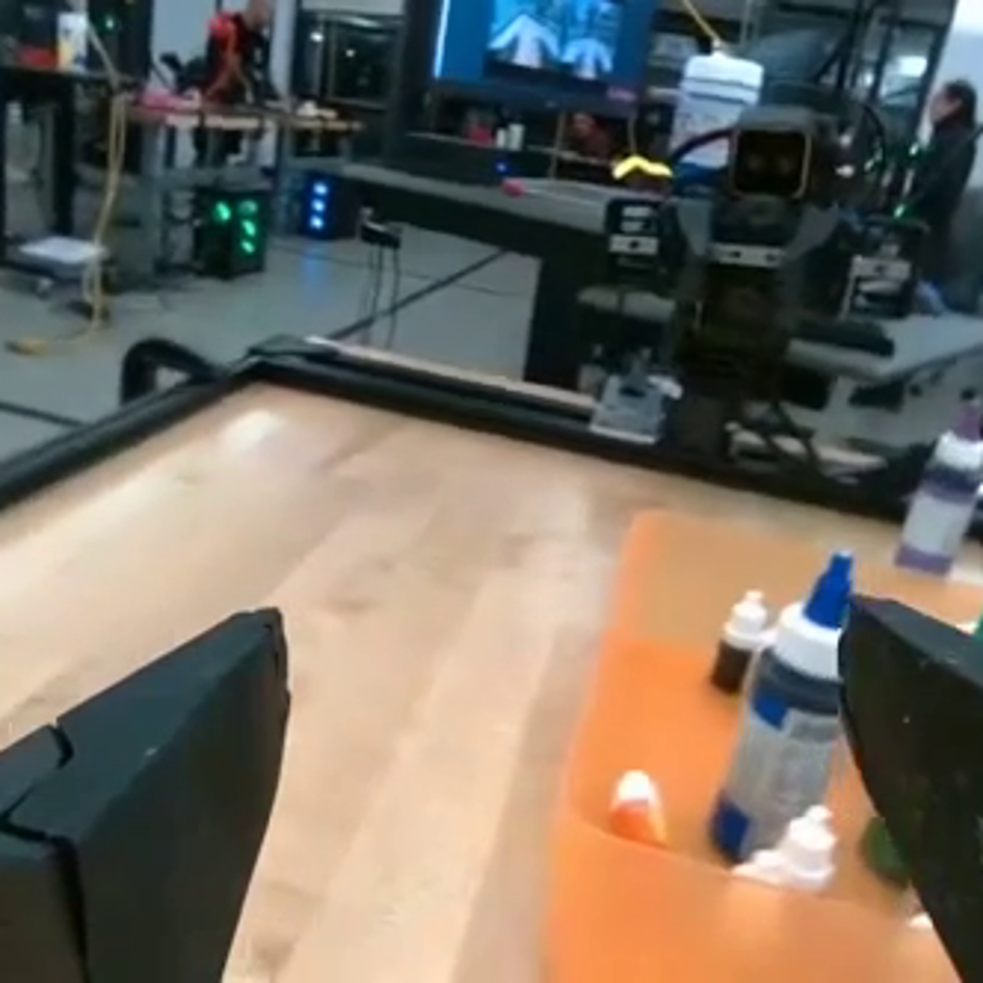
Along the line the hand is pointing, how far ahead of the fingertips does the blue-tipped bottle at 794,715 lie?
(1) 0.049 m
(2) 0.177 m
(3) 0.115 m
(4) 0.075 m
(2)
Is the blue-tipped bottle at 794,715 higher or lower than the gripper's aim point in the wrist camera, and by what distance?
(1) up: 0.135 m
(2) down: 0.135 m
(2)
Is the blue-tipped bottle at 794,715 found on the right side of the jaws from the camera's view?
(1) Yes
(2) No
(1)
